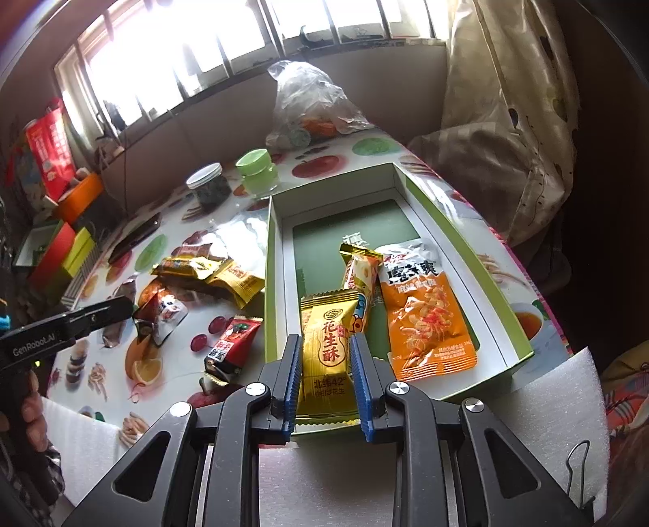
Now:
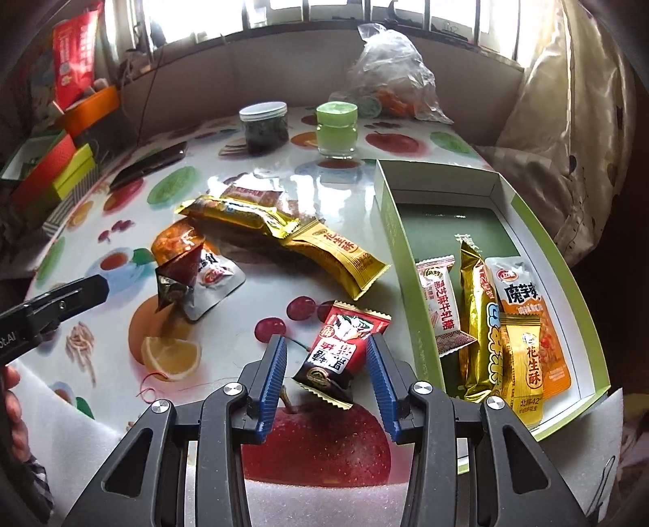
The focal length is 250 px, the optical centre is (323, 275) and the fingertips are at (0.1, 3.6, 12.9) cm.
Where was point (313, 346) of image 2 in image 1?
[213, 347]
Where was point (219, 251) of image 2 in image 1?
[175, 296]
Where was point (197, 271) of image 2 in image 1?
[158, 312]
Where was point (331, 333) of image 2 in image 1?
[224, 337]
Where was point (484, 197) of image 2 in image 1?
[388, 189]
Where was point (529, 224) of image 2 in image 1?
[423, 202]
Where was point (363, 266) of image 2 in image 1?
[247, 286]
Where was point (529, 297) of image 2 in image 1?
[418, 274]
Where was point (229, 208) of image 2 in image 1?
[176, 264]
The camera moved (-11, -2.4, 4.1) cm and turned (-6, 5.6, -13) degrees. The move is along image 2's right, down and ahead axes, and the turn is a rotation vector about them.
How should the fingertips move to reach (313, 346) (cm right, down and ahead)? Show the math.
Same point in image 1: (213, 347)
Lens distortion: too large to triangulate
Estimated depth ≈ 13.7 cm
Right of the camera = (x − centre x) × depth ÷ focal length = (313 − 323) × 13.7 ÷ 250 = -0.5 cm
Down from the camera = (y − centre y) × depth ÷ focal length = (346 − 275) × 13.7 ÷ 250 = 3.9 cm
From the fingertips = (right, down, depth) − fingertips = (-0.5, 3.9, 13.7) − (0.1, 3.6, 12.9) = (-0.6, 0.3, 0.8) cm
If I closed now, would that point be between the fingertips? maybe
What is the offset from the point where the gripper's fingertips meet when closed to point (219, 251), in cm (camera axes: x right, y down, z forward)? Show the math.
Same point in image 1: (175, 296)
Lens distortion: too large to triangulate
Estimated depth ≈ 20.1 cm
Right of the camera ≈ -9.0 cm
Down from the camera ≈ -2.1 cm
From the fingertips = (right, down, depth) − fingertips = (-9.0, -2.1, 20.1) − (0.1, 3.6, 12.9) = (-9.1, -5.7, 7.2) cm
If I closed now, would that point be between the fingertips? no
